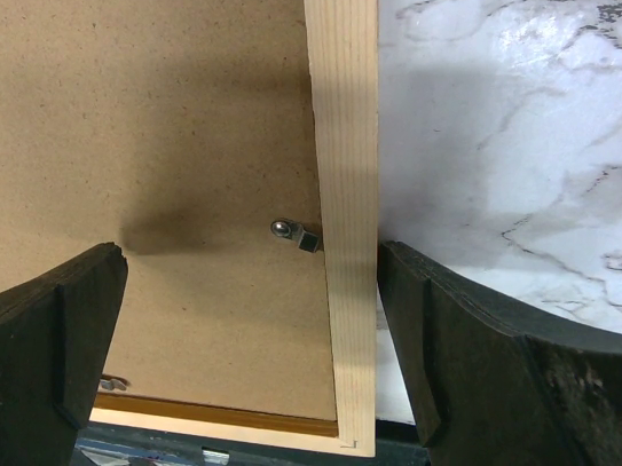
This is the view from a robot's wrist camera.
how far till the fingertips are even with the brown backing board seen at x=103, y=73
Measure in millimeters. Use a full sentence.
The axial distance from the jaws to the brown backing board seen at x=103, y=73 is 28 millimeters.
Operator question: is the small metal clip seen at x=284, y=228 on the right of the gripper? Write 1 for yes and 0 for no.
1
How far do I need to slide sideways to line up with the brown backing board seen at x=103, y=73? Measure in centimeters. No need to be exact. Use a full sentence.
The left/right gap between the gripper fingers and the brown backing board seen at x=103, y=73 measures 4 centimeters left.
